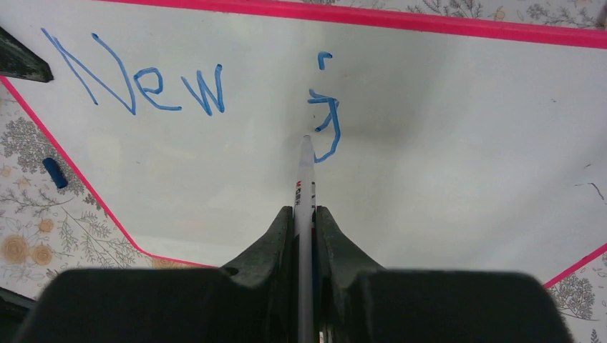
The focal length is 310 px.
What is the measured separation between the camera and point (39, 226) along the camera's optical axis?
1.345ft

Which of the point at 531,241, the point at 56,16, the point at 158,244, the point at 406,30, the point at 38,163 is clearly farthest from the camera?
the point at 38,163

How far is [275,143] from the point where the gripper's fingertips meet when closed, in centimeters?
6.4

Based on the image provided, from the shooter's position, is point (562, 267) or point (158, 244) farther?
point (158, 244)

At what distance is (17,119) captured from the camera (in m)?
0.413

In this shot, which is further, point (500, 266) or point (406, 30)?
point (500, 266)

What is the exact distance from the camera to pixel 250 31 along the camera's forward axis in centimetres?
14.7

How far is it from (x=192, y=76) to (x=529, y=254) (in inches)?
10.63

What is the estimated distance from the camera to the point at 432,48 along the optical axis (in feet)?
0.451

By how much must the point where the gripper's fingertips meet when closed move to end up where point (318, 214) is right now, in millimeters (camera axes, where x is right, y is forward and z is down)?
(5, -27, -3)

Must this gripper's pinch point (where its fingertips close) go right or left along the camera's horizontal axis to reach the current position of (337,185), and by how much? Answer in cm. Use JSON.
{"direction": "right", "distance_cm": 2.2}

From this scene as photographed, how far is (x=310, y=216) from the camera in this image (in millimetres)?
120

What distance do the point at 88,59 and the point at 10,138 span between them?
0.366 m

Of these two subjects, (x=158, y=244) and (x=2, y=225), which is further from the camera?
(x=2, y=225)

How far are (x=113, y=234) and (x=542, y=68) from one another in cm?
46.1

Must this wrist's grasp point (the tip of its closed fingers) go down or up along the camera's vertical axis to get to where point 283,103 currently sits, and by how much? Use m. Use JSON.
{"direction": "up", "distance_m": 0.058}

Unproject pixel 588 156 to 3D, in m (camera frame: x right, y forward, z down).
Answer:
(0.152, 0.165, -0.010)

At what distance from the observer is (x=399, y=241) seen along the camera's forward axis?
0.832 feet

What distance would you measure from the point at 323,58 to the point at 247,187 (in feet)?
0.397

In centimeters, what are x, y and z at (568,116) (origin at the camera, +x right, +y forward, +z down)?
(12.8, 15.0, -2.9)

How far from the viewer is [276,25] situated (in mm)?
142

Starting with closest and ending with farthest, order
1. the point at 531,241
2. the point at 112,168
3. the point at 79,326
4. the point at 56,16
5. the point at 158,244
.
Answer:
1. the point at 79,326
2. the point at 56,16
3. the point at 531,241
4. the point at 112,168
5. the point at 158,244

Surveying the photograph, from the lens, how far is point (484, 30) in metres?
0.128

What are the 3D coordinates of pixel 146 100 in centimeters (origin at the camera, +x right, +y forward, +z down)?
(-9.8, 18.9, -4.6)

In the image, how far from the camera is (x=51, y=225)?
408mm

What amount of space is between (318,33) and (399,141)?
76 mm

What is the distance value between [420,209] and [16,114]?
0.521 m
